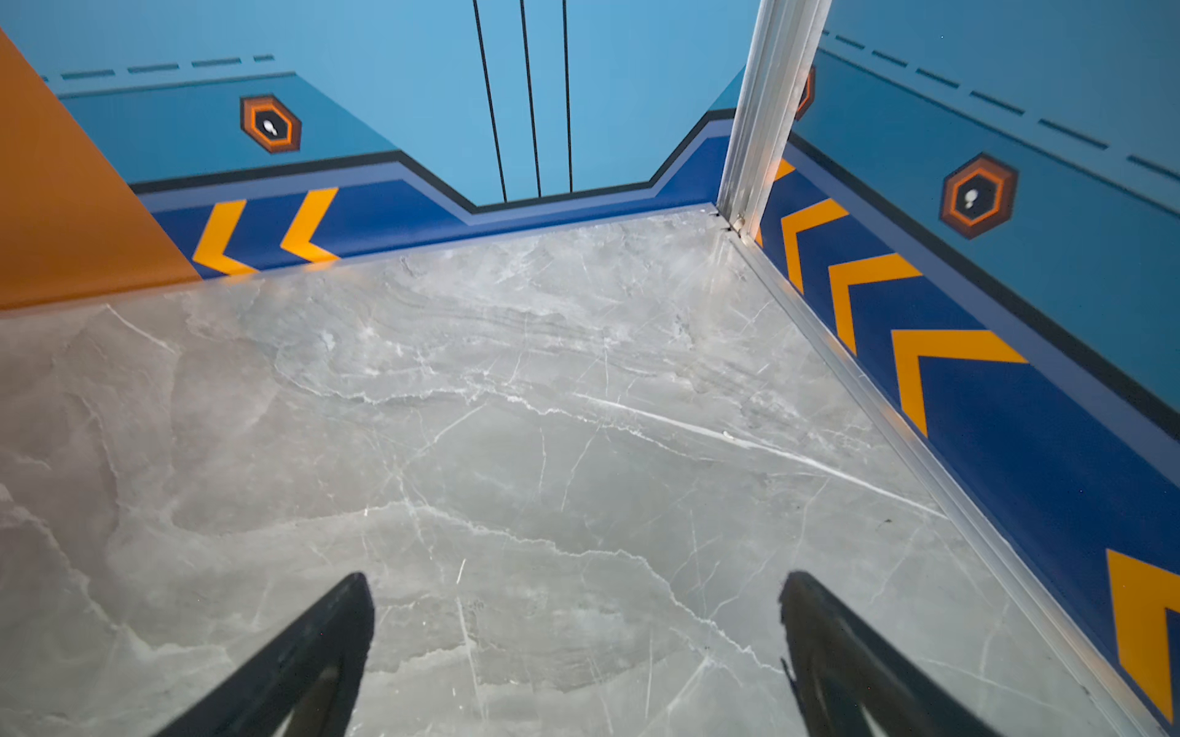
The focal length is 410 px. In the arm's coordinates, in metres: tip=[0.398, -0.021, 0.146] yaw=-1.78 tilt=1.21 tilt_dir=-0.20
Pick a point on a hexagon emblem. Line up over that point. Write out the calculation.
Hexagon emblem: at (981, 188)
Going straight down, the gripper lands at: (582, 679)
Error right in the image: about 0.257 m
Error up in the image: about 0.219 m
Image right, in the arm's axes = (cos(yaw), sin(yaw)) = (cos(-1.78), sin(-1.78)) = (-0.208, -0.978)
Image up, in the arm's axes = (-sin(yaw), cos(yaw)) = (0.978, -0.208)
Move = error right * image right + error up * image up = 0.257 * (-0.208, -0.978) + 0.219 * (0.978, -0.208) = (0.161, -0.297) m
Target = tip + move = (0.398, -0.021) + (0.161, -0.297) = (0.559, -0.318) m
Distance to move = sqrt(0.161^2 + (-0.297)^2) = 0.338 m
Lined up already (within 0.02 m)? 0.338 >= 0.02, so no
